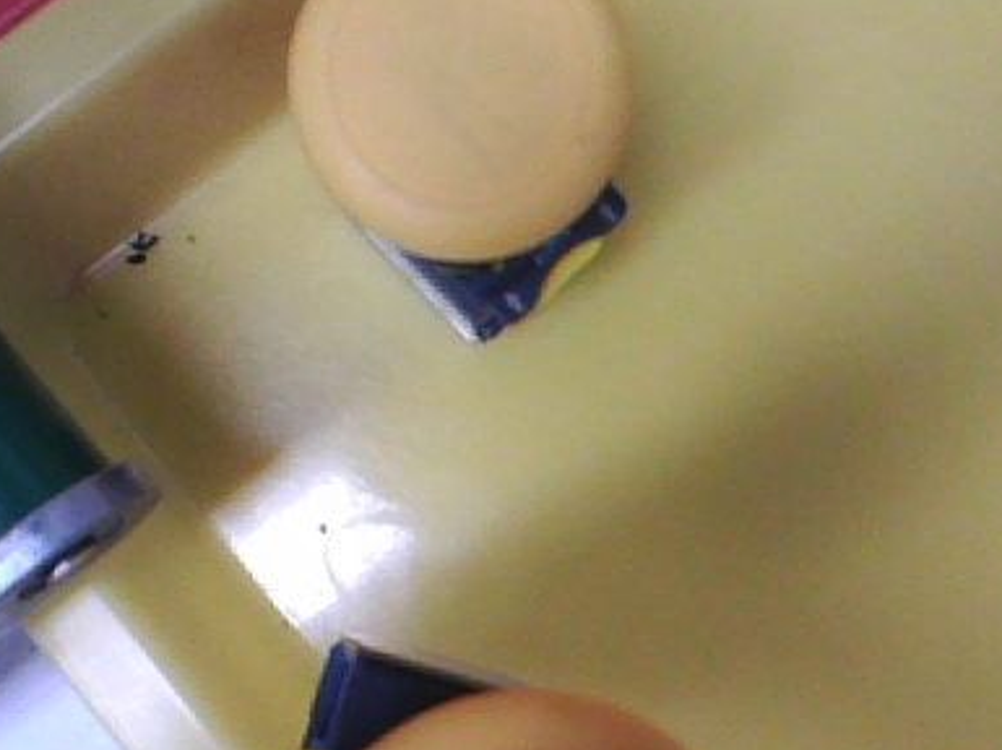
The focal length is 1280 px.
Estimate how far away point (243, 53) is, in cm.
20.0
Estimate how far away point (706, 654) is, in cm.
22.3
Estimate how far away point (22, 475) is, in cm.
15.3
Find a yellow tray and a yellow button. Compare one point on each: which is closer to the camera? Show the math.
Yellow tray: at (925, 467), depth ≈ 22.4 cm
Yellow button: at (461, 92), depth ≈ 14.2 cm
Compare the depths: 14.2 < 22.4
Closer to the camera: yellow button
